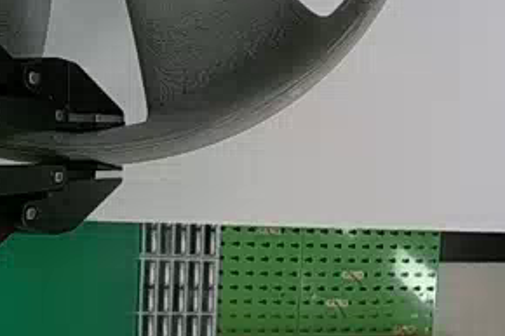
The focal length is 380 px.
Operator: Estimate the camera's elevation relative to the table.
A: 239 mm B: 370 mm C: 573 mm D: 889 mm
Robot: B: 370 mm
